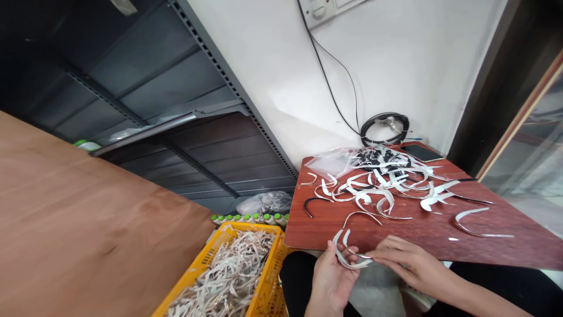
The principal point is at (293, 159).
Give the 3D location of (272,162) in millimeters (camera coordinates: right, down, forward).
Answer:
(-141, 30, 914)

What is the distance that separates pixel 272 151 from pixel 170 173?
1.308 m

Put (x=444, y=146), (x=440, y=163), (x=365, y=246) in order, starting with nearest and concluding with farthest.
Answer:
(x=365, y=246), (x=440, y=163), (x=444, y=146)

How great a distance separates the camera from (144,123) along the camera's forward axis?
817mm

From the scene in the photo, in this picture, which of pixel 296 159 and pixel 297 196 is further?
pixel 296 159

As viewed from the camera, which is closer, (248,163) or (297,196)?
(297,196)

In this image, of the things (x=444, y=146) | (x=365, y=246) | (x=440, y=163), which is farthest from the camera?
(x=444, y=146)

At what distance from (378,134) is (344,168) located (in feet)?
0.969

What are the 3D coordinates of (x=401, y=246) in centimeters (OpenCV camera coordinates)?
(19.9, 21.4, 25.6)

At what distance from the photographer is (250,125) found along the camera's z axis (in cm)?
70.7

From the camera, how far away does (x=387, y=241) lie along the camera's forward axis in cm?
27.5

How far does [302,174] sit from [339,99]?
477 millimetres

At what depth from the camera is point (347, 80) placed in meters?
0.526

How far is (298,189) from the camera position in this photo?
623 millimetres

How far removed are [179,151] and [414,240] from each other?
1.329 m

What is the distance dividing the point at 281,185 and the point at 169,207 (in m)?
0.737

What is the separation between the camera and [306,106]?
64.8 cm

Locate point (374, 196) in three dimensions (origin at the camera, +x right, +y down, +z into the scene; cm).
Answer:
(27.8, 17.2, 47.6)

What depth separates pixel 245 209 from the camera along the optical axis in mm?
1047

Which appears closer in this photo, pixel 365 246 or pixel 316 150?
pixel 365 246

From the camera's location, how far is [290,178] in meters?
1.037

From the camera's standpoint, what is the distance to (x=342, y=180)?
57.7cm

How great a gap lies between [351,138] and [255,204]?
3.149 ft
